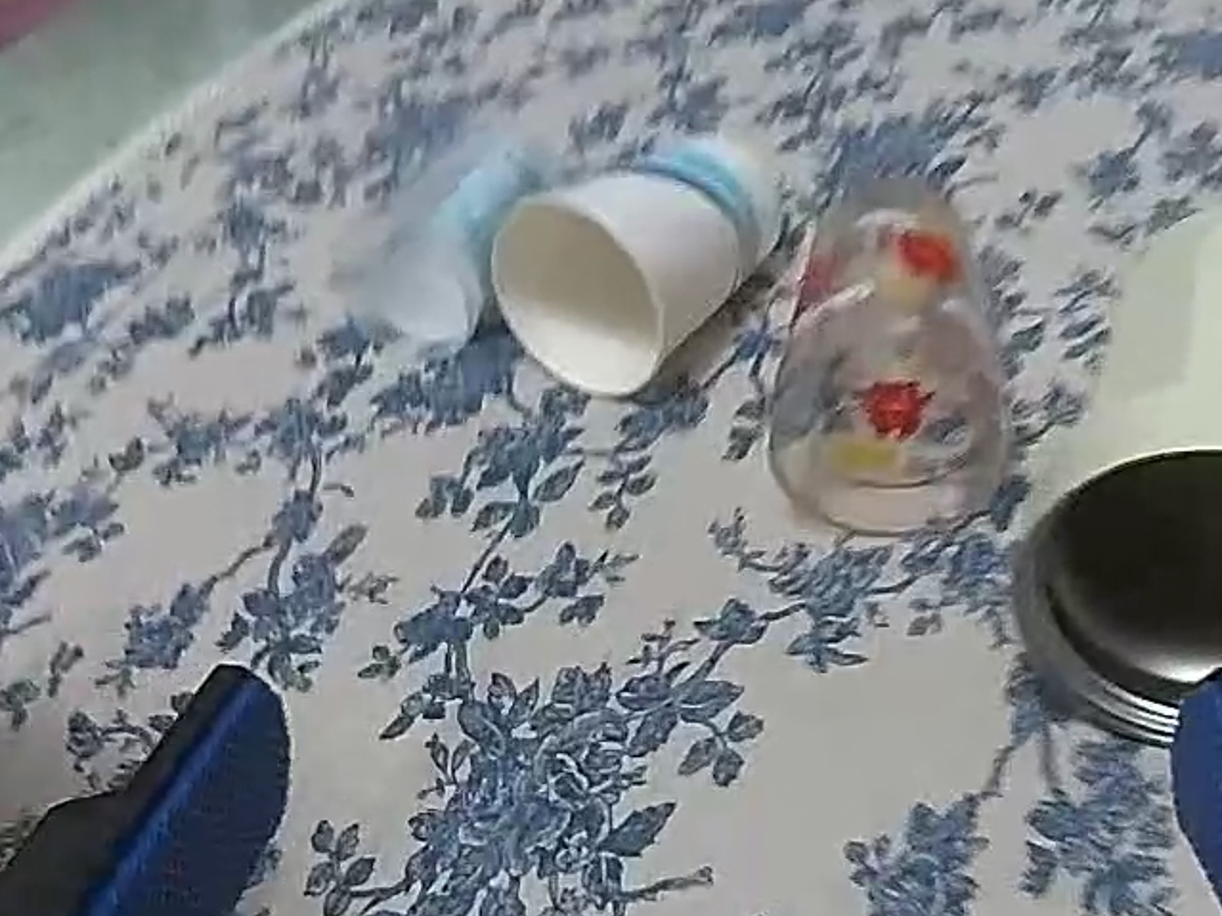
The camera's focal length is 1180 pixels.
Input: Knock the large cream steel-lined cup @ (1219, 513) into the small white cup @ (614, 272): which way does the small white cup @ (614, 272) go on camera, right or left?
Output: left
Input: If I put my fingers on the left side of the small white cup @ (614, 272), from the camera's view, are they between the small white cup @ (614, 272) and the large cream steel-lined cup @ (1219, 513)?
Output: no
